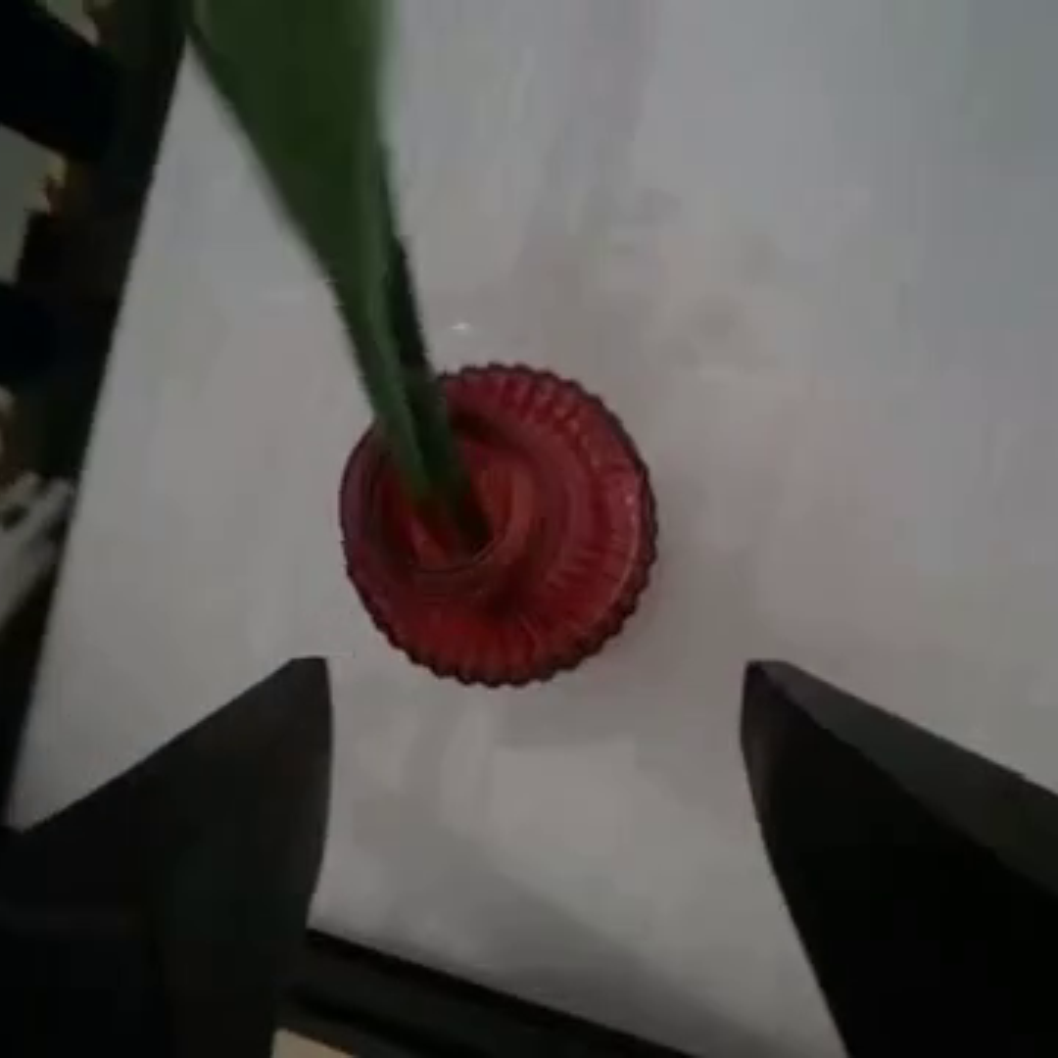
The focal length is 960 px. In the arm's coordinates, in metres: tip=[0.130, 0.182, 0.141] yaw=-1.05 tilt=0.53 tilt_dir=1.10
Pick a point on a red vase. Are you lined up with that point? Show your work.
Red vase: at (504, 521)
Where the gripper would land: (664, 646)
Offset right in the image ~ -0.017 m
Offset up in the image ~ 0.024 m
Image right, in the arm's axes = (cos(yaw), sin(yaw)) = (cos(-1.05), sin(-1.05)) = (0.498, -0.867)
Image up, in the arm's axes = (-sin(yaw), cos(yaw)) = (0.867, 0.498)
Move = offset right * image right + offset up * image up = -0.017 * (0.498, -0.867) + 0.024 * (0.867, 0.498) = (0.012, 0.027) m
Goal = tip + move = (0.130, 0.182) + (0.012, 0.027) = (0.142, 0.209) m
Distance to move = sqrt(0.012**2 + 0.027**2) = 0.030 m
Lined up (within 0.02 m)? 0.030 >= 0.02, so no
